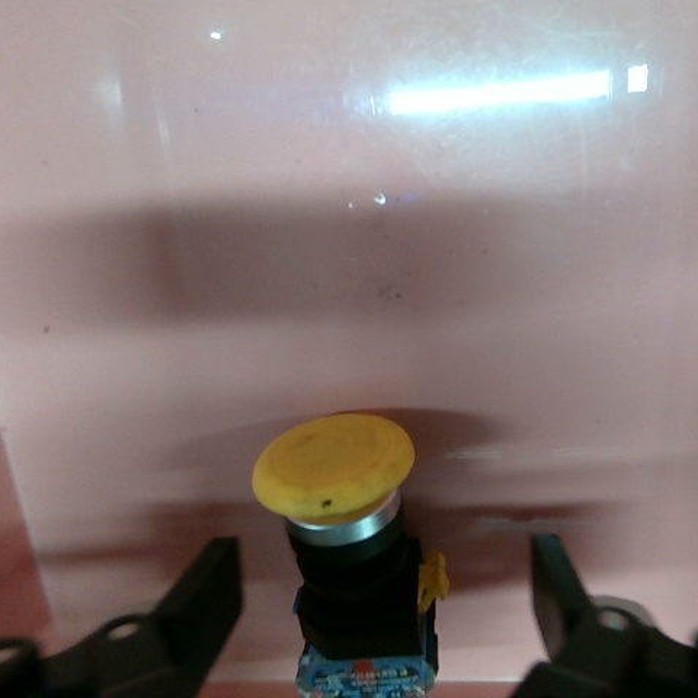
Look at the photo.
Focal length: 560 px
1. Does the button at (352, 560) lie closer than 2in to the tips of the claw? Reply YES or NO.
YES.
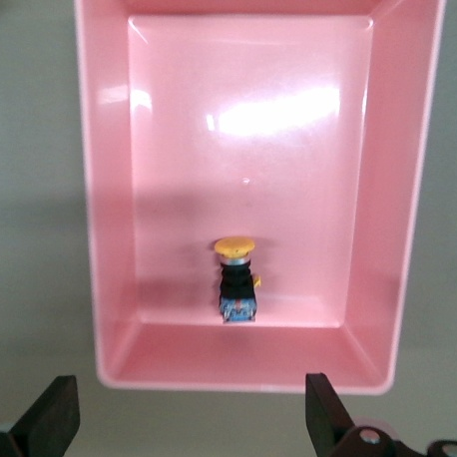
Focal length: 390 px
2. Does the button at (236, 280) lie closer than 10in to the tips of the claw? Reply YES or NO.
YES.
